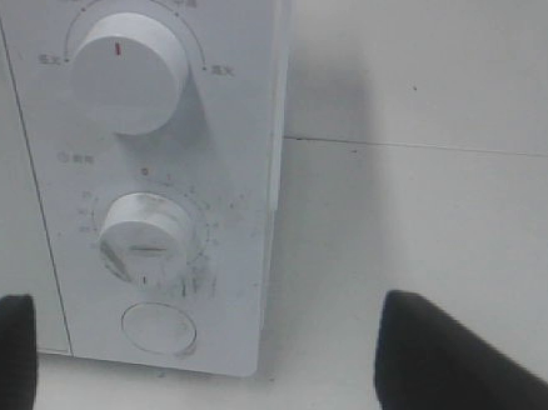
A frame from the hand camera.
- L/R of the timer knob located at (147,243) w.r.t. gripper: left
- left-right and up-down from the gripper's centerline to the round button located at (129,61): left 2.2 cm and up 3.6 cm
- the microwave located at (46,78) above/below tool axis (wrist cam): up 2.5 cm
